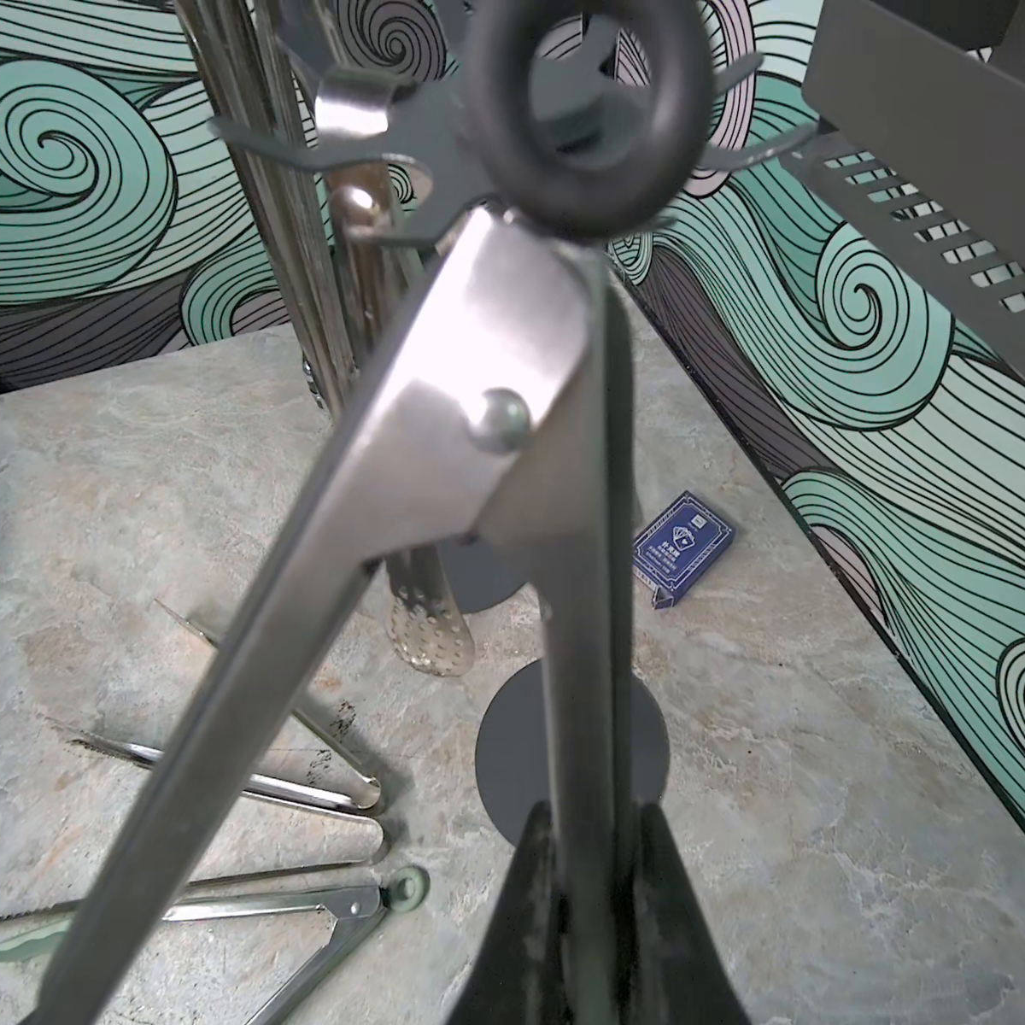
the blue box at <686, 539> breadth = 0.061 m
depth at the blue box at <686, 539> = 0.528 m
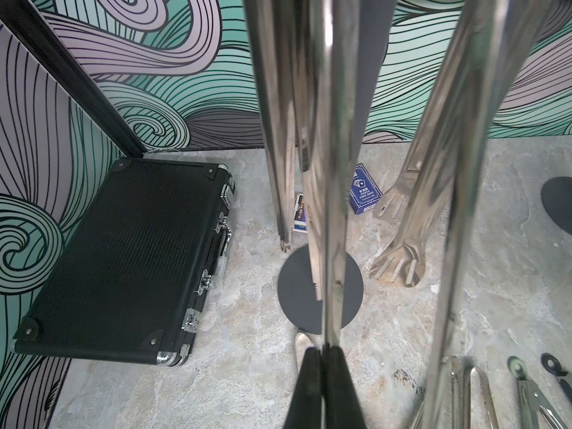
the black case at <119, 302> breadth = 0.232 m
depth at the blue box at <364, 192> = 0.471 m
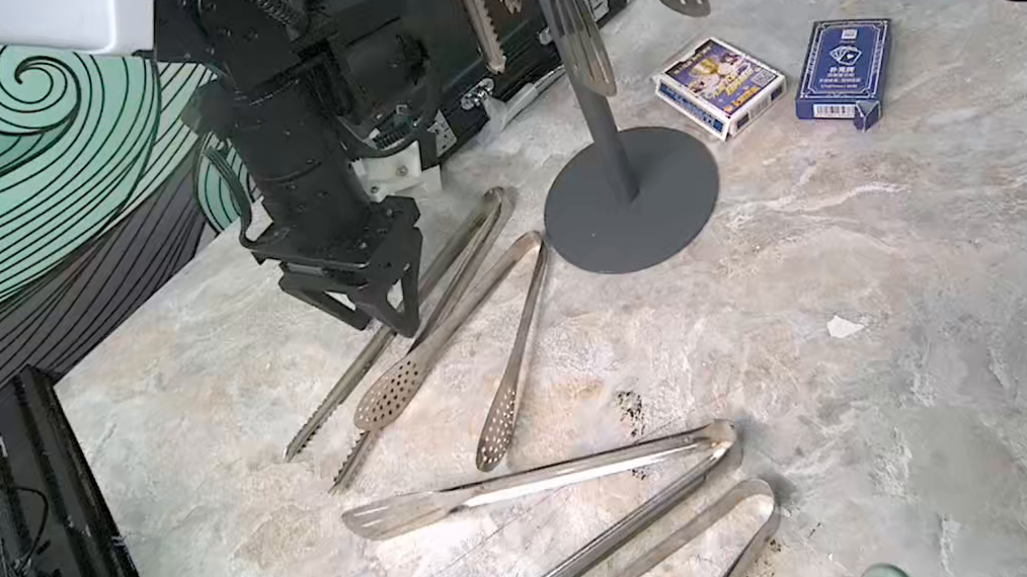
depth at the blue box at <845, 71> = 0.538 m
